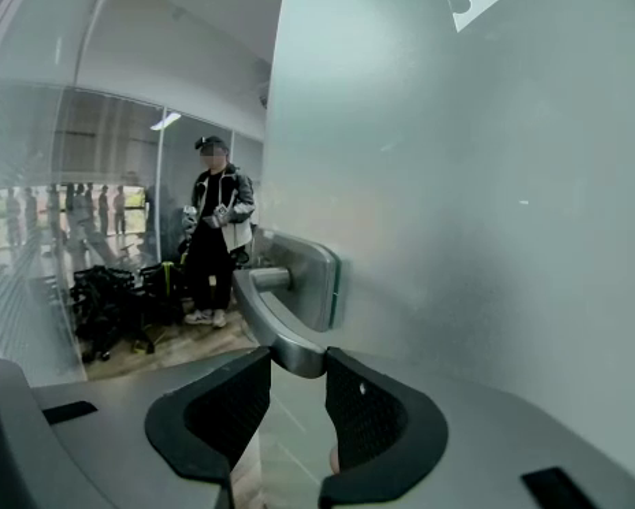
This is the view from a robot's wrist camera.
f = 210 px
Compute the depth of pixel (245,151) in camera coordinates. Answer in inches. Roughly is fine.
118 in
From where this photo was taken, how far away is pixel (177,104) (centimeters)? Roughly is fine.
191 cm
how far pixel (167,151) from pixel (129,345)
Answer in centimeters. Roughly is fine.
228 cm
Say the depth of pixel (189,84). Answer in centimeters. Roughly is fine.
192 cm
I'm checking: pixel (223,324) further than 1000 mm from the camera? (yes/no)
yes
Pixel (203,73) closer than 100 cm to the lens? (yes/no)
no
